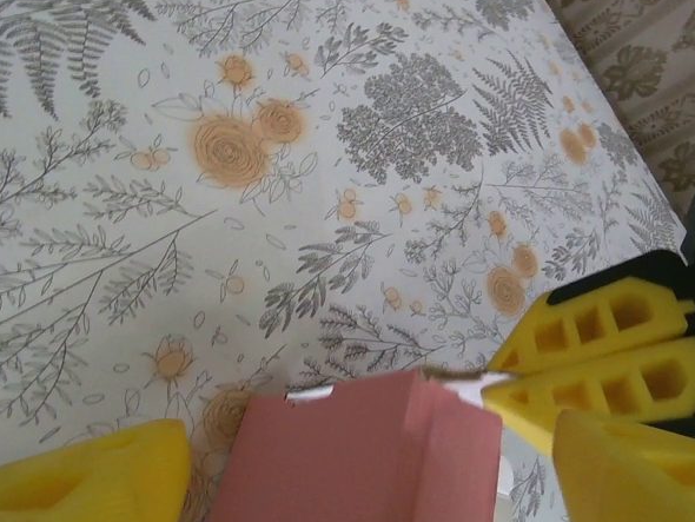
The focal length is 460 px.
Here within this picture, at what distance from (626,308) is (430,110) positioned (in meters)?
0.267

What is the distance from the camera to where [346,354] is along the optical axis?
0.848ft

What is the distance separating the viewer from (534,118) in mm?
443

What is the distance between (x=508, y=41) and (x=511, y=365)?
424mm

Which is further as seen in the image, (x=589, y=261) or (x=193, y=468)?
(x=589, y=261)

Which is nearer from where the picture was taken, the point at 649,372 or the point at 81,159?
the point at 649,372

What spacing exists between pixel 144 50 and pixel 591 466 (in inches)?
10.93

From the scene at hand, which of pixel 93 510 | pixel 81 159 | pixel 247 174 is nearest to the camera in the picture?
pixel 93 510

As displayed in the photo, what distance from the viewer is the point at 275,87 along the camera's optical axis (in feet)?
0.956

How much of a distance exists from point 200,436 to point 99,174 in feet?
0.433

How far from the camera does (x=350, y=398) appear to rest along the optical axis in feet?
0.448

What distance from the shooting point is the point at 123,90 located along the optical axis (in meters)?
0.240

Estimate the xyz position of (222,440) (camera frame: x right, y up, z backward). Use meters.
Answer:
(-0.058, -0.083, -0.212)

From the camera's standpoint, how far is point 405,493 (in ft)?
0.338

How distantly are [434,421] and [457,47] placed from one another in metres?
0.387

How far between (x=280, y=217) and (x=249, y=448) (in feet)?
0.418

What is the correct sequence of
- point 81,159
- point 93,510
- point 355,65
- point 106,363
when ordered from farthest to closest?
point 355,65, point 81,159, point 106,363, point 93,510

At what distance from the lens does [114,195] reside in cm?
22.2

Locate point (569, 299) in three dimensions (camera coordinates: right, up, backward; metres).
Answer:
(0.070, -0.012, -0.142)

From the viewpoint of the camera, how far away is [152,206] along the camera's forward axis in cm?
22.9

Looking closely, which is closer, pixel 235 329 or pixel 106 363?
pixel 106 363

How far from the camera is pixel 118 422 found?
19.3cm

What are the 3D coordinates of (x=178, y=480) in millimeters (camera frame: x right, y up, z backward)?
(-34, -44, -91)
